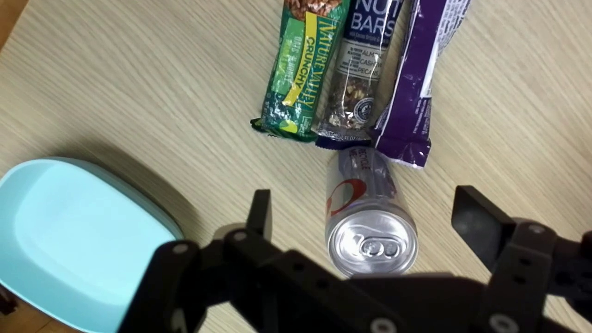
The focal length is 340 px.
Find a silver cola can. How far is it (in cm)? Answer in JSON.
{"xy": [371, 231], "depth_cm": 19.2}
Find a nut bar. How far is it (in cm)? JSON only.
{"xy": [373, 14], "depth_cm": 22.5}
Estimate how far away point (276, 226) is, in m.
0.325
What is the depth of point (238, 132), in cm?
29.0
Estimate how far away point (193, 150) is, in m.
0.299
